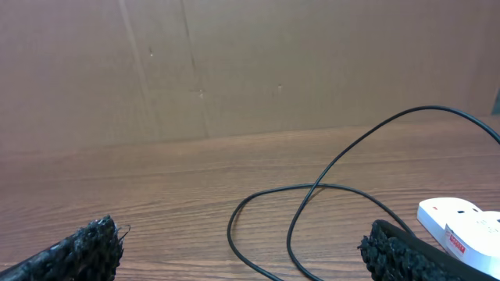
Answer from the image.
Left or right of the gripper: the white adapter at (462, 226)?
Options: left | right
right
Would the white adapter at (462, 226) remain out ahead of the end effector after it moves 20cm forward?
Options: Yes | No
No
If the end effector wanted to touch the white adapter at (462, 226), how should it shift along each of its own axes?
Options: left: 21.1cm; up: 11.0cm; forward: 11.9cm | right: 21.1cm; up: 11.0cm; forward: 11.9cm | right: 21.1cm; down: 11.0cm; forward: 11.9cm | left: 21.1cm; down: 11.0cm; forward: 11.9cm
right: 21.1cm; down: 11.0cm; forward: 11.9cm
